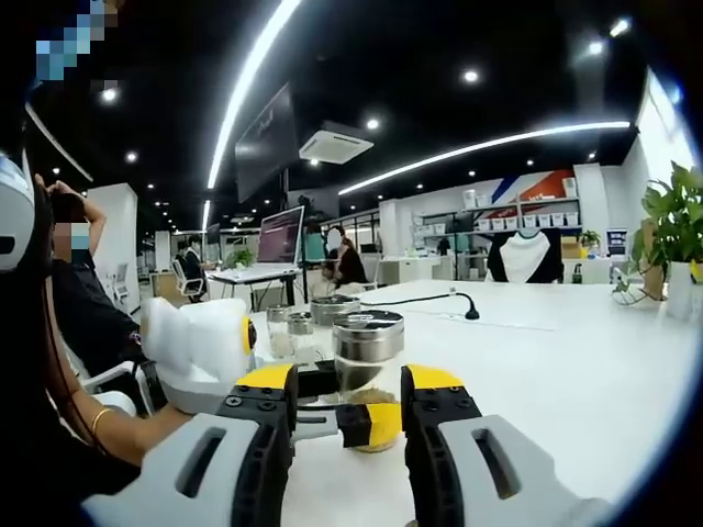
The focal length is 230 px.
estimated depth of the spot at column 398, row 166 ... 440.8 cm.
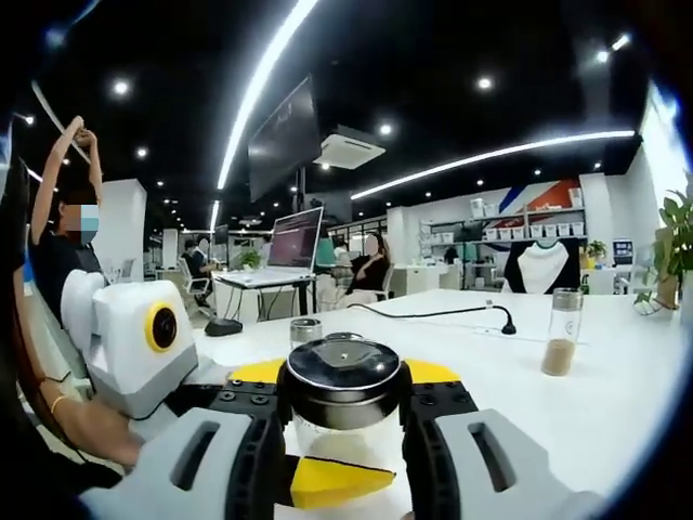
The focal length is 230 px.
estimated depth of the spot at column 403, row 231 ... 571.7 cm.
